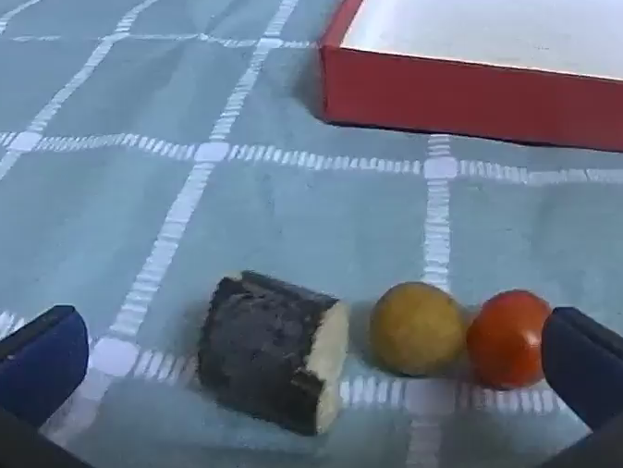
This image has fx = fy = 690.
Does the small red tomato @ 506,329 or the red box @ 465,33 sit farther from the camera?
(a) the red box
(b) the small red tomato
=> a
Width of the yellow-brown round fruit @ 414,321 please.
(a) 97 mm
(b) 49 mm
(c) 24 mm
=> c
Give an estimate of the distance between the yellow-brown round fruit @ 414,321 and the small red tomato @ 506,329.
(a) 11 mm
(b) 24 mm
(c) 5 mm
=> b
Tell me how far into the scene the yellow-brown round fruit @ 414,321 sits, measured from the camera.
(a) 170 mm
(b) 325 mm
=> a
